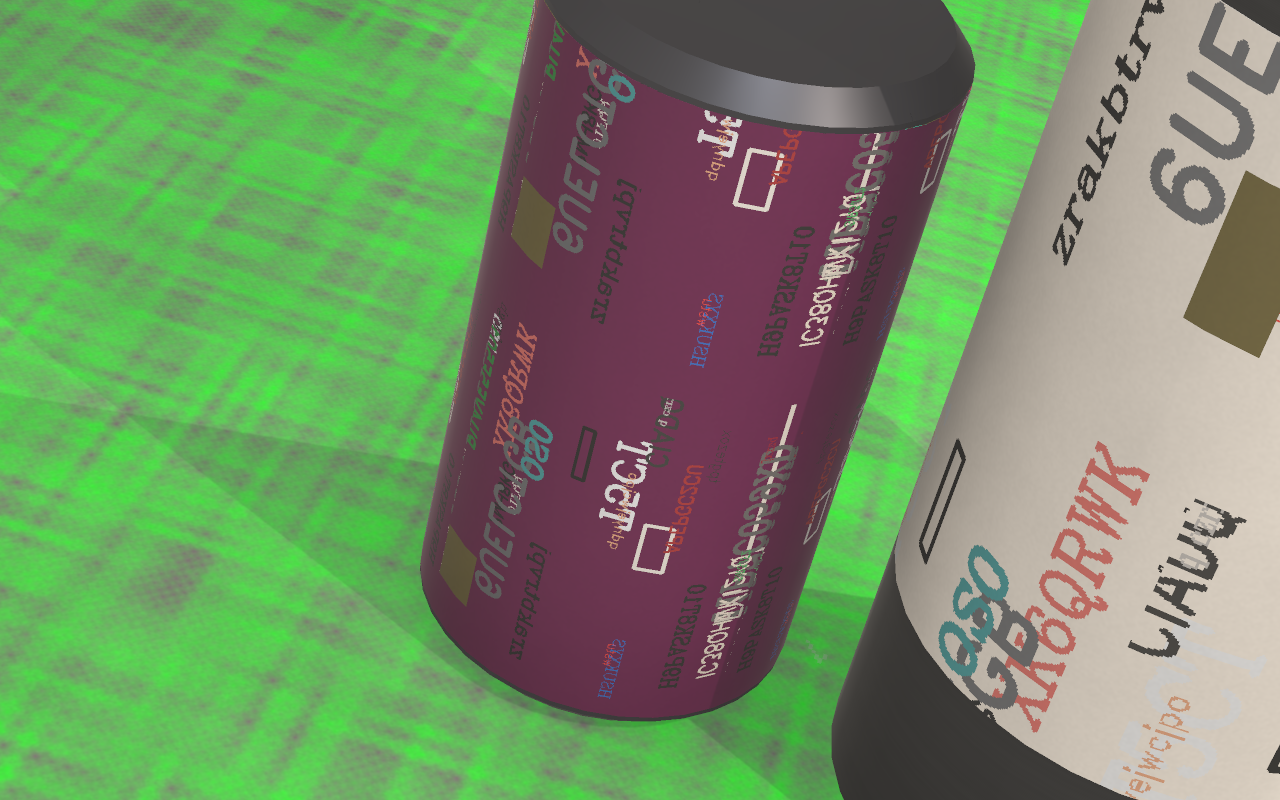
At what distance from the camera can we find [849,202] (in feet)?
1.039

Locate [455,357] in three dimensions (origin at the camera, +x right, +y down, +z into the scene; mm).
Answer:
(-37, -9, 451)

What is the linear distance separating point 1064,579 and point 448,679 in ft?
0.364

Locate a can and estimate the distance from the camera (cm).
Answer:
[679,334], 32.6 cm

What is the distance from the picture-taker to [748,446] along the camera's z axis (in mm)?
340

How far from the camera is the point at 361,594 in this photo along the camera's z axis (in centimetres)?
38.8

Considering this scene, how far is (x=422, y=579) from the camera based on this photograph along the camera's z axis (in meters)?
0.386

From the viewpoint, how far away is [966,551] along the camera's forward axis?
333 millimetres

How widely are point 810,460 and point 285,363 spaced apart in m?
0.131

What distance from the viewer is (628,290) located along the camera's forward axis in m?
0.324

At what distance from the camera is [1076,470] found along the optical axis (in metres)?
0.310

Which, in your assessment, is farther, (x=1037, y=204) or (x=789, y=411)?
(x=789, y=411)

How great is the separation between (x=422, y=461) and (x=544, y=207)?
0.105 meters

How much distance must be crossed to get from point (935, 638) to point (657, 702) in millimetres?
52

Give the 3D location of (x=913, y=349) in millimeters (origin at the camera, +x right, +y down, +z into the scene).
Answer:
(60, -11, 491)

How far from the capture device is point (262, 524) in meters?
0.397

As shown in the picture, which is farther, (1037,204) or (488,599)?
(488,599)

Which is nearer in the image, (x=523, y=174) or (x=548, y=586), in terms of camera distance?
(x=523, y=174)
